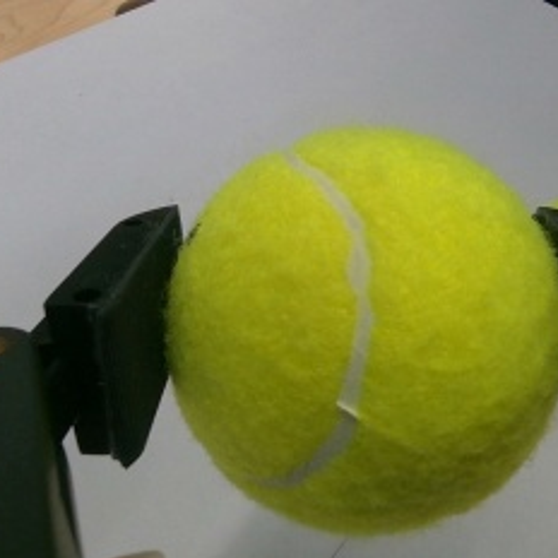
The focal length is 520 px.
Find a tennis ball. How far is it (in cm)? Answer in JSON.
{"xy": [366, 309], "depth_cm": 7.3}
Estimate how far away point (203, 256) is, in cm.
8.6
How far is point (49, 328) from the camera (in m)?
0.076
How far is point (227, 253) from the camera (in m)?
0.082
